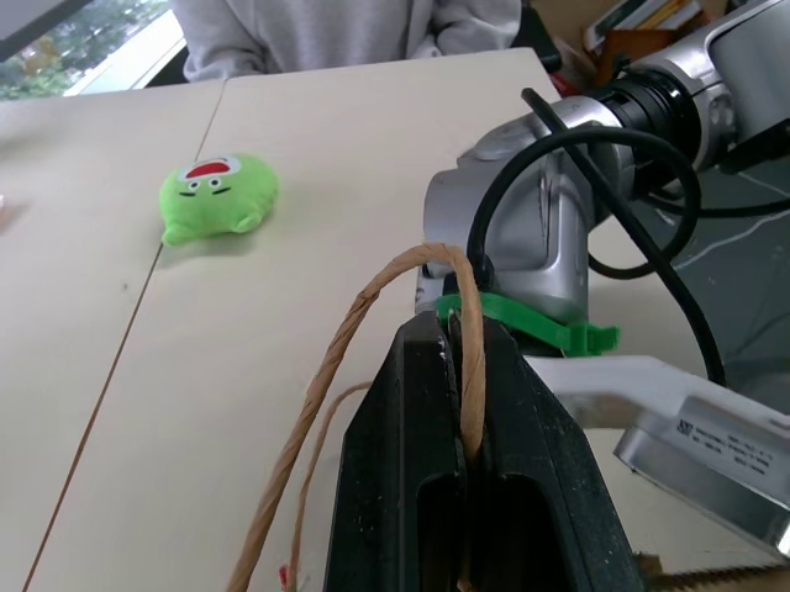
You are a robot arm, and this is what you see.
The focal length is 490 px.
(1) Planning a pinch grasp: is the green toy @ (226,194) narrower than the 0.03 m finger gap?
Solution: nope
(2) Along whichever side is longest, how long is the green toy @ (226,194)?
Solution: 0.093 m
